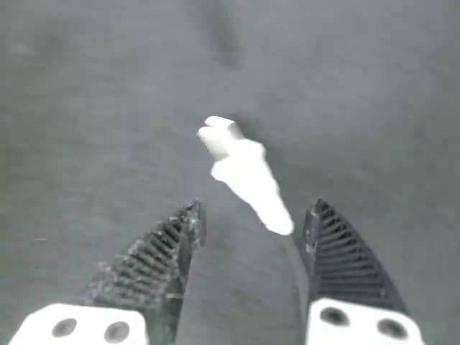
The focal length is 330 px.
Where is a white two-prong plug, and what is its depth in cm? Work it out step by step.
Pixel: (240, 167)
Edge pixels: (202, 127), (284, 205)
Span in pixels = √((284 − 202)² + (205 − 127)²) = 113 px
Real span ≈ 5.3 cm
Depth = focal length × real span ÷ span in pixels = 330 × 5.3 ÷ 113 = 15.5 cm
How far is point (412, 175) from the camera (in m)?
0.15
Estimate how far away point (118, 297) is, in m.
0.08
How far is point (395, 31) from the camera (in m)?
0.13
